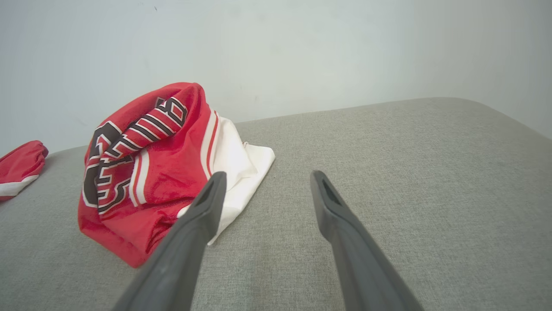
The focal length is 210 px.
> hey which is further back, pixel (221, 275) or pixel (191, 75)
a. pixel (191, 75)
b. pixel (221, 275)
a. pixel (191, 75)
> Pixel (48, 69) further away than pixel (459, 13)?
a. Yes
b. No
a. Yes
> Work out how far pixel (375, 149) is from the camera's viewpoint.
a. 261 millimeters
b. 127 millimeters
a. 261 millimeters
